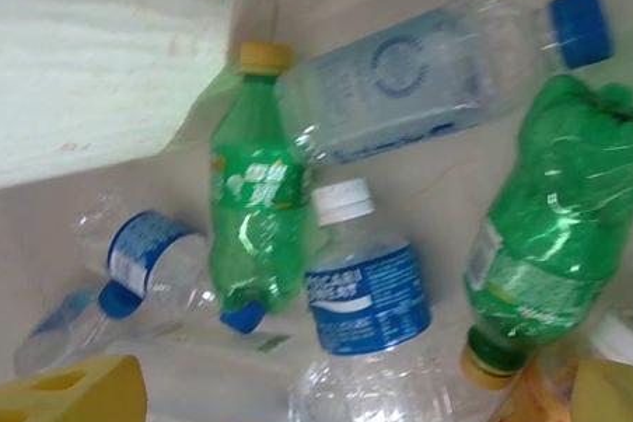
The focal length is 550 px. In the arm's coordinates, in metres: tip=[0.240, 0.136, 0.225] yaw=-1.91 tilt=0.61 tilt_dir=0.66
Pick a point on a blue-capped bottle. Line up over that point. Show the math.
Blue-capped bottle: pixel (432, 83)
Spot straight below the gripper: (548, 224)
Gap right in the picture ~ -0.054 m
Gap up in the picture ~ 0.057 m
Picture right, in the arm's axes = (cos(yaw), sin(yaw)) = (cos(-1.91), sin(-1.91)) = (-0.333, -0.943)
Picture up, in the arm's axes = (-sin(yaw), cos(yaw)) = (0.943, -0.333)
Move = gap right * picture right + gap up * picture up = -0.054 * (-0.333, -0.943) + 0.057 * (0.943, -0.333) = (0.072, 0.032) m
Target = tip + move = (0.240, 0.136) + (0.072, 0.032) = (0.312, 0.168) m
Distance to move = sqrt(0.072**2 + 0.032**2) = 0.079 m
Lined up to begin with (within 0.02 m)? 0.079 >= 0.02, so no
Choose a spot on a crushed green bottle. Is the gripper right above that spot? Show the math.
Crushed green bottle: pixel (565, 202)
Spot straight below the gripper: (548, 224)
Gap right in the picture ~ 0.006 m
Gap up in the picture ~ 0.010 m
Picture right, in the arm's axes = (cos(yaw), sin(yaw)) = (cos(-1.91), sin(-1.91)) = (-0.333, -0.943)
Picture up, in the arm's axes = (-sin(yaw), cos(yaw)) = (0.943, -0.333)
Move = gap right * picture right + gap up * picture up = 0.006 * (-0.333, -0.943) + 0.010 * (0.943, -0.333) = (0.007, -0.009) m
Target = tip + move = (0.240, 0.136) + (0.007, -0.009) = (0.247, 0.127) m
Distance to move = sqrt(0.007**2 + (-0.009)**2) = 0.011 m
Lined up (within 0.02 m)? 0.011 < 0.02, so yes
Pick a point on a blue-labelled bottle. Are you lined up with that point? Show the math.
Blue-labelled bottle: pixel (369, 321)
Spot straight below the gripper: (548, 224)
Gap right in the picture ~ -0.085 m
Gap up in the picture ~ -0.061 m
Picture right, in the arm's axes = (cos(yaw), sin(yaw)) = (cos(-1.91), sin(-1.91)) = (-0.333, -0.943)
Picture up, in the arm's axes = (-sin(yaw), cos(yaw)) = (0.943, -0.333)
Move = gap right * picture right + gap up * picture up = -0.085 * (-0.333, -0.943) + (-0.061) * (0.943, -0.333) = (-0.029, 0.100) m
Target = tip + move = (0.240, 0.136) + (-0.029, 0.100) = (0.211, 0.236) m
Distance to move = sqrt((-0.029)**2 + 0.100**2) = 0.104 m
Lined up (within 0.02 m)? 0.104 >= 0.02, so no
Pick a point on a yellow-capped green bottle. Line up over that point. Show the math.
Yellow-capped green bottle: pixel (256, 209)
Spot straight below the gripper: (548, 224)
Gap right in the picture ~ -0.161 m
Gap up in the picture ~ -0.011 m, after correcting for the viewing angle (in raw pixels, the point is above the landing spot)
Picture right, in the arm's axes = (cos(yaw), sin(yaw)) = (cos(-1.91), sin(-1.91)) = (-0.333, -0.943)
Picture up, in the arm's axes = (-sin(yaw), cos(yaw)) = (0.943, -0.333)
Move = gap right * picture right + gap up * picture up = -0.161 * (-0.333, -0.943) + (-0.011) * (0.943, -0.333) = (0.043, 0.155) m
Target = tip + move = (0.240, 0.136) + (0.043, 0.155) = (0.283, 0.291) m
Distance to move = sqrt(0.043**2 + 0.155**2) = 0.161 m
Lined up to begin with (within 0.02 m)? 0.161 >= 0.02, so no
